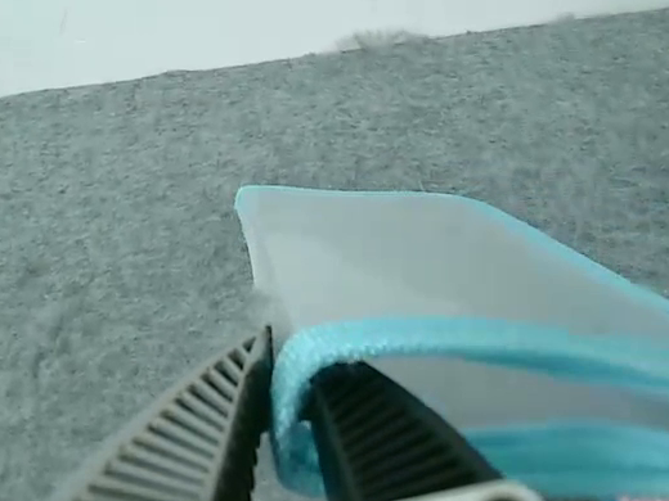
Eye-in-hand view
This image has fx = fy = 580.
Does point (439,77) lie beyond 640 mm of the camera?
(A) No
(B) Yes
(A) No
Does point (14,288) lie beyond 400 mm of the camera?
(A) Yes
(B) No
(B) No
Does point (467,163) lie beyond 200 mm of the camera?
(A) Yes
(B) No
(A) Yes
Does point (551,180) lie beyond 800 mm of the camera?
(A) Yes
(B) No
(B) No
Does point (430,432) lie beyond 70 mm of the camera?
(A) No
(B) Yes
(B) Yes
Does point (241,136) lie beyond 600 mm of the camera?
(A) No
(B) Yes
(A) No
